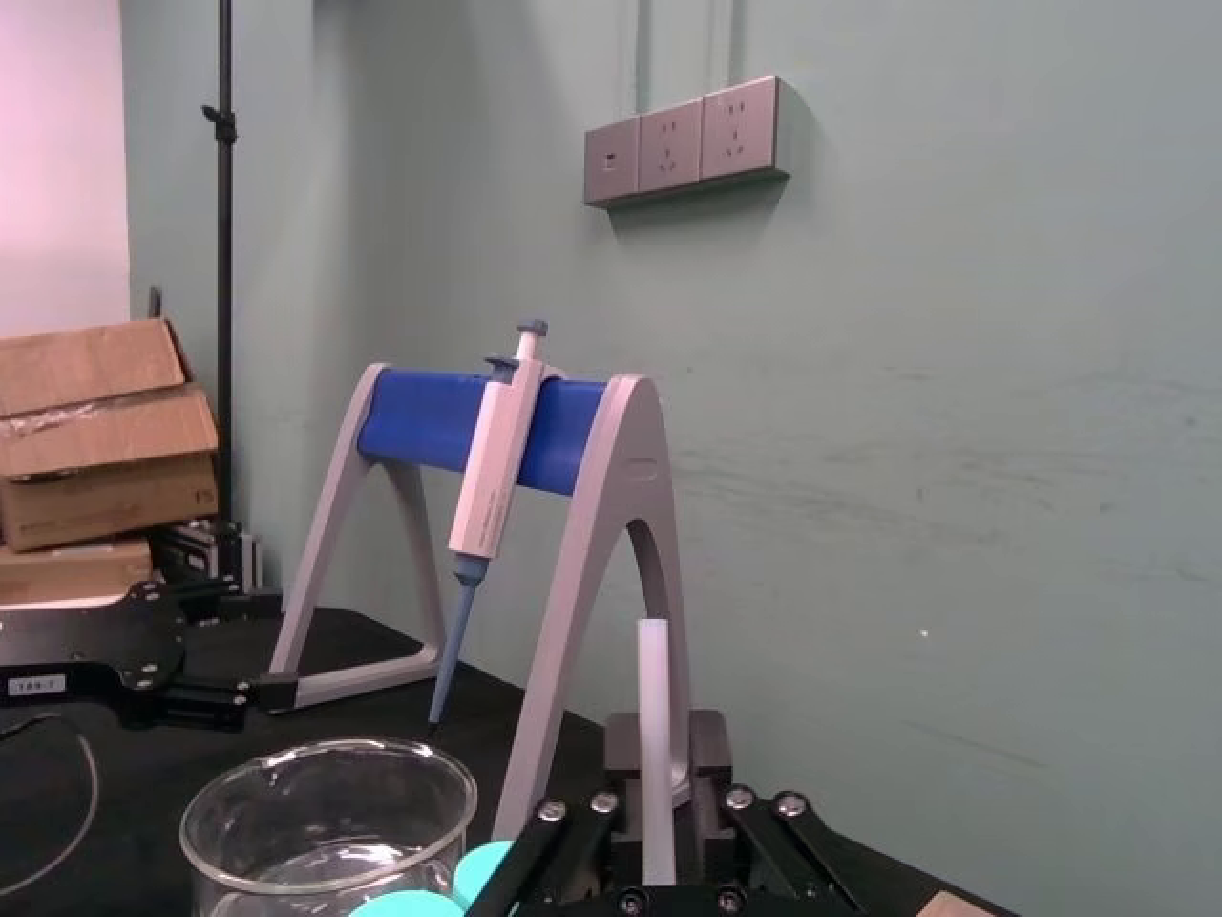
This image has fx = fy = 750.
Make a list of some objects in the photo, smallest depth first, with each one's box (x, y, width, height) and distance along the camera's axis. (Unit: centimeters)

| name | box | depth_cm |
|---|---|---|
| turquoise cap | [453, 841, 59, 70] | 21.6 |
| clear glass beaker | [179, 737, 298, 180] | 28.2 |
| blue and white pipette stand | [260, 329, 431, 510] | 40.4 |
| pipette | [428, 321, 133, 415] | 43.5 |
| power outlet | [701, 76, 88, 104] | 74.2 |
| power outlet | [638, 99, 65, 94] | 80.7 |
| power outlet | [584, 117, 56, 89] | 86.4 |
| cardboard box | [0, 539, 153, 67] | 156.6 |
| cardboard box | [0, 319, 218, 231] | 157.0 |

